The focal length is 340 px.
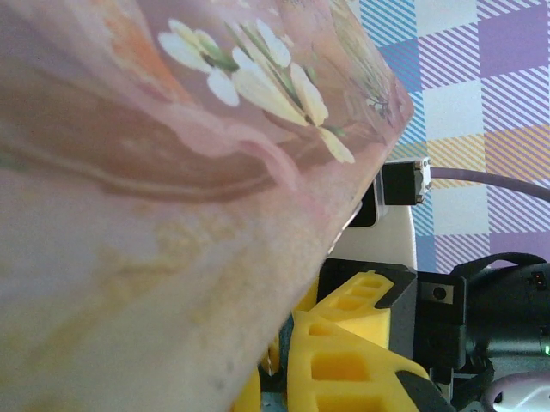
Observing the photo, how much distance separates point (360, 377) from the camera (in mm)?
63

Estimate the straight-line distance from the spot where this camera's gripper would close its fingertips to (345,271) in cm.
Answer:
9.1

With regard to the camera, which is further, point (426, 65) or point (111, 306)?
point (426, 65)

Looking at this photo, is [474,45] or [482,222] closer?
[474,45]

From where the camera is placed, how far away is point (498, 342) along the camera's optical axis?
19.9 centimetres

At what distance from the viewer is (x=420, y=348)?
0.162 meters

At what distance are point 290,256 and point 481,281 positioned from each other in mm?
203

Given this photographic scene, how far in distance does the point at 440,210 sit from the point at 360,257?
0.503 meters

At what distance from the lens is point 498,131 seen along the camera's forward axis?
54.9 cm

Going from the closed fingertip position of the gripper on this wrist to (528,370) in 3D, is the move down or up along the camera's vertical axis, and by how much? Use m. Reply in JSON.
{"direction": "down", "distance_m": 0.065}

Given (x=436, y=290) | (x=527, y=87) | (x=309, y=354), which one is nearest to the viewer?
(x=309, y=354)

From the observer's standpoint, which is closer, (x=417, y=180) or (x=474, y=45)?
(x=417, y=180)

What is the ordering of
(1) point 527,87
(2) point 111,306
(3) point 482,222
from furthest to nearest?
(3) point 482,222 > (1) point 527,87 > (2) point 111,306

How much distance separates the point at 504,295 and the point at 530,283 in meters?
0.016

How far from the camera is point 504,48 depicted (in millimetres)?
522

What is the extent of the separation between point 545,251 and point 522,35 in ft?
1.139

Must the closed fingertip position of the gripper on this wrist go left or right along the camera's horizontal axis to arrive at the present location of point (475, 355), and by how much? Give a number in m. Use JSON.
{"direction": "right", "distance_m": 0.129}

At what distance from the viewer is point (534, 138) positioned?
531mm

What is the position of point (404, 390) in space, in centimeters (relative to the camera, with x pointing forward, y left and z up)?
(5.6, -2.3, -3.1)

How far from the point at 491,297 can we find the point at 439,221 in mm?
446

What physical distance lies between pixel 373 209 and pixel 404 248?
0.025 m

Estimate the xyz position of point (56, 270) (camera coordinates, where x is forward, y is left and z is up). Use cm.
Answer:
(4.2, 2.7, -0.8)

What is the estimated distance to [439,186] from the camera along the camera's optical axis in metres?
0.603

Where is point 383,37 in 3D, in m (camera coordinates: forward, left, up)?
(0.588, -0.200, 0.299)

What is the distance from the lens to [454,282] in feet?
0.542

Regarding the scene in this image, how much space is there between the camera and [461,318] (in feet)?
0.519

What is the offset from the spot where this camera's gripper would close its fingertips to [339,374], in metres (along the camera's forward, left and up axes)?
(-0.022, -0.014, 0.000)
